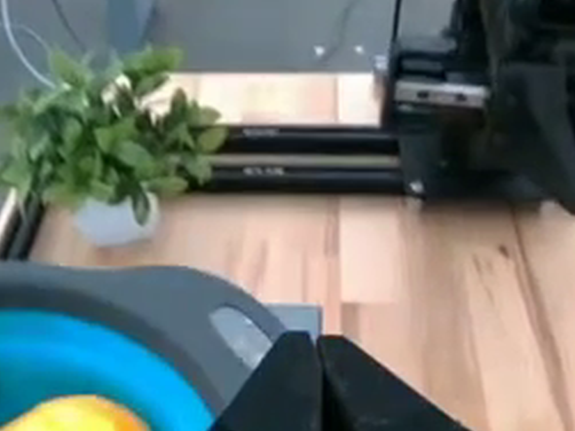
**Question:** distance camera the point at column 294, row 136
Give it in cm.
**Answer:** 66.5 centimetres

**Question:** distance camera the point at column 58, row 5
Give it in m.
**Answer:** 2.670 metres

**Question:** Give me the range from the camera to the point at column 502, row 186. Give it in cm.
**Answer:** 61.3 centimetres

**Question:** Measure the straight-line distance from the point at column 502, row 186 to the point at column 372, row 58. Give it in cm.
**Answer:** 185.3 centimetres

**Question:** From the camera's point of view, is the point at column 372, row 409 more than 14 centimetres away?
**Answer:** no

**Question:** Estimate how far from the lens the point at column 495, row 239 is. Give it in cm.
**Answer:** 59.4 centimetres

